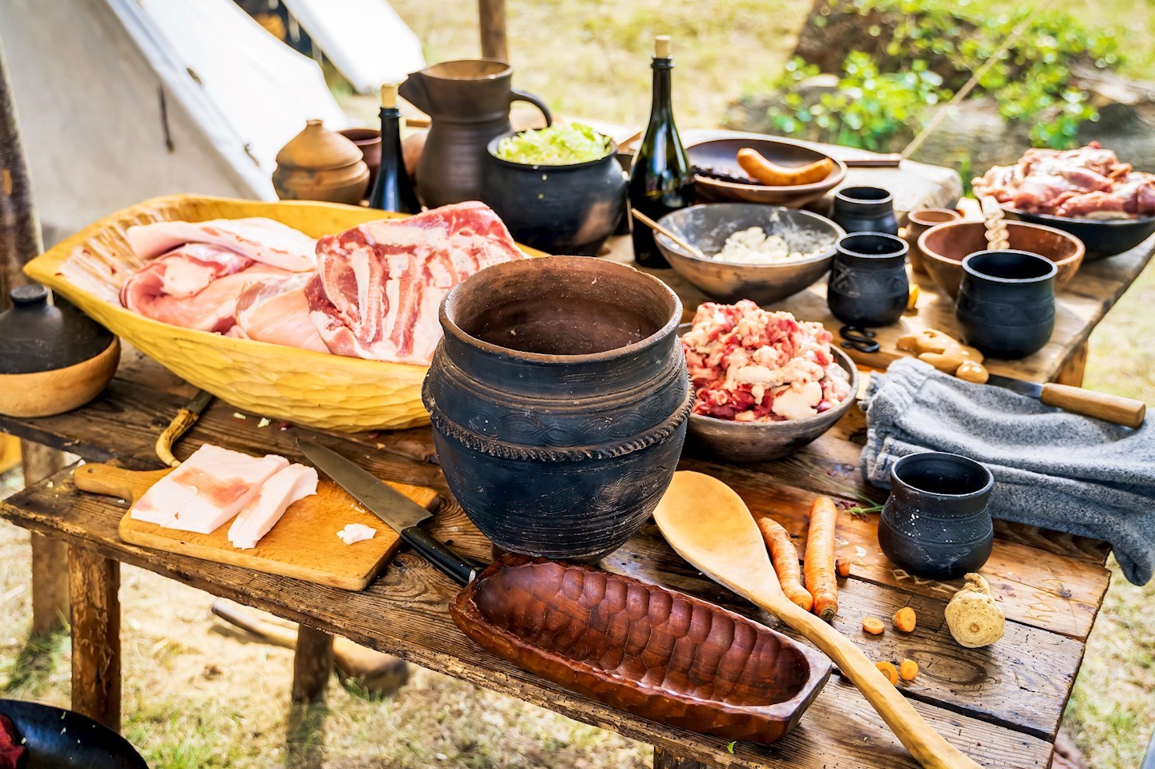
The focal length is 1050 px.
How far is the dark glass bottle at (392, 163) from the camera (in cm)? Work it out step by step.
Edge pixels: (382, 84), (409, 213)
True size ≈ 33.7 cm
Size in the image = √((409 - 382)² + (213 - 84)²) = 132 px
Depth = focal length × true size / size in the image = 1050 × 33.7 / 132 = 268.1 cm
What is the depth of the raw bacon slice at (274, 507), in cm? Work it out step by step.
Edge pixels: (228, 541), (313, 467)
True size ≈ 18.4 cm
Size in the image = √((313 - 228)² + (541 - 467)²) = 113 px
Depth = focal length × true size / size in the image = 1050 × 18.4 / 113 = 171.0 cm
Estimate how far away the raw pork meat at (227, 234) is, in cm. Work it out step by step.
Edge pixels: (127, 231), (316, 247)
True size ≈ 39.8 cm
Size in the image = √((316 - 127)² + (247 - 231)²) = 190 px
Depth = focal length × true size / size in the image = 1050 × 39.8 / 190 = 219.9 cm
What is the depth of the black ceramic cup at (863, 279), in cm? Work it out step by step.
Edge pixels: (868, 232), (868, 326)
True size ≈ 20.8 cm
Size in the image = 326 - 232 = 94 px
Depth = focal length × true size / size in the image = 1050 × 20.8 / 94 = 232.3 cm
